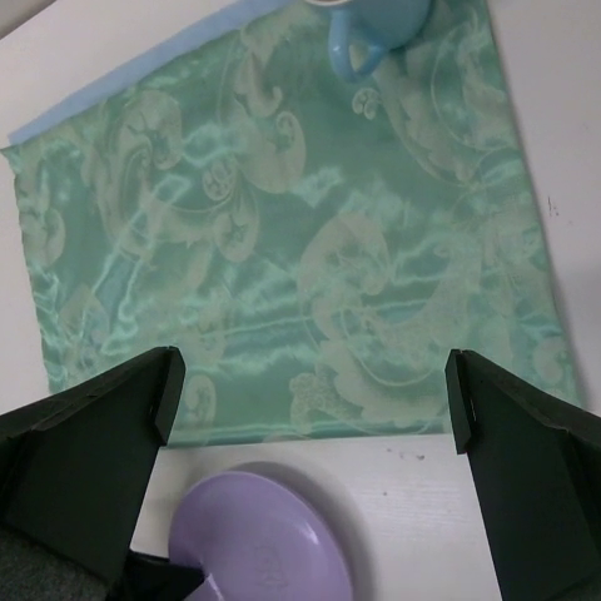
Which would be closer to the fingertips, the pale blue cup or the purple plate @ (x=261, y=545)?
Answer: The pale blue cup
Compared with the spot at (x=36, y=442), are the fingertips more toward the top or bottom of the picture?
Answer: Top
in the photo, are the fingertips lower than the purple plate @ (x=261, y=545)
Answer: No
